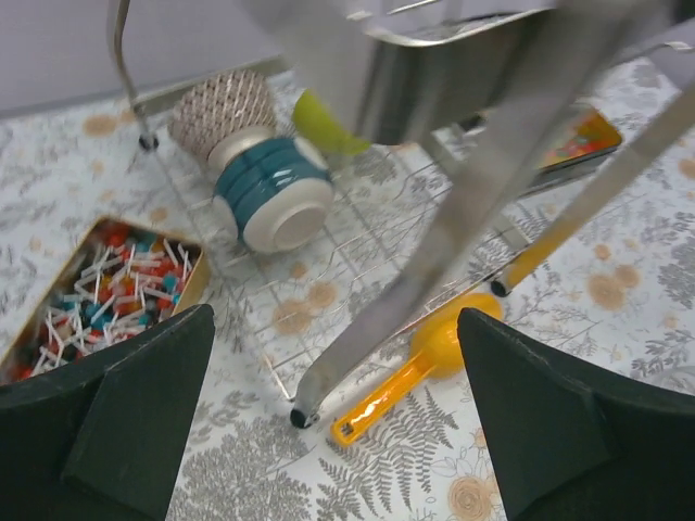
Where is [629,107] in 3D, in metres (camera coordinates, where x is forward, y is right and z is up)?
(0.658, 0.454, 0.245)

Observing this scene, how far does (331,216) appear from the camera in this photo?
1.666 ft

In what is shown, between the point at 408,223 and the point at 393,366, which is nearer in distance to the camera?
the point at 393,366

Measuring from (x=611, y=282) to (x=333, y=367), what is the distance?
41.5 centimetres

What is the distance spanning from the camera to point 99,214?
1.567 ft

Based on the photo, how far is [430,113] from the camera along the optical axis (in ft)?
0.35

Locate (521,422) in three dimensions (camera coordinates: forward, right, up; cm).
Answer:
(9.8, 4.2, -3.7)

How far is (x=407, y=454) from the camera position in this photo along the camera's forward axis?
15.48 inches

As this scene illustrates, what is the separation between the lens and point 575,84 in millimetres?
98

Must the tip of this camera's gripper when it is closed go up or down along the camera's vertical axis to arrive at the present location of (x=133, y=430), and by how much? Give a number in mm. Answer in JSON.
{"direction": "down", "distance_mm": 19}

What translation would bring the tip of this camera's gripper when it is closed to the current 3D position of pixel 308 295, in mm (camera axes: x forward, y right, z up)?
(308, -31, -16)

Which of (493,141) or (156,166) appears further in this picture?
(156,166)

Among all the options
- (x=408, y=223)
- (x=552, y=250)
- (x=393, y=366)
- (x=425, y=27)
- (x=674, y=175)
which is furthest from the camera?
(x=425, y=27)

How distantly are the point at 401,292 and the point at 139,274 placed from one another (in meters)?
0.32

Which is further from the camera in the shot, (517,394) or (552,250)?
(552,250)

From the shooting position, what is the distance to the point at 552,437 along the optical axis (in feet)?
0.28

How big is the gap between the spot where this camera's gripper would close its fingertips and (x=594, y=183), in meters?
0.27

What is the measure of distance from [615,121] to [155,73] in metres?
0.67

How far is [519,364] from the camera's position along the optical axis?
3.90 inches

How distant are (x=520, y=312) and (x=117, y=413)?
460 millimetres

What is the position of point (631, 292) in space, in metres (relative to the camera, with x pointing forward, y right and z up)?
(0.500, 0.347, -0.033)

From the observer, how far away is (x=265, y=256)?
1.555ft

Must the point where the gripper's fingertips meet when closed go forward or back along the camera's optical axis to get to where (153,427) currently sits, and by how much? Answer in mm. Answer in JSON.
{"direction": "back", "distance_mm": 46}

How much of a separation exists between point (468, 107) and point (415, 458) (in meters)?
0.36

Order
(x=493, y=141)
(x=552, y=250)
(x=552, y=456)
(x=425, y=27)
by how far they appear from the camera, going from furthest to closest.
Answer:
(x=425, y=27) → (x=552, y=250) → (x=493, y=141) → (x=552, y=456)

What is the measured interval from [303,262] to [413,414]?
0.641 ft

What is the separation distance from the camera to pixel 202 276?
0.43 meters
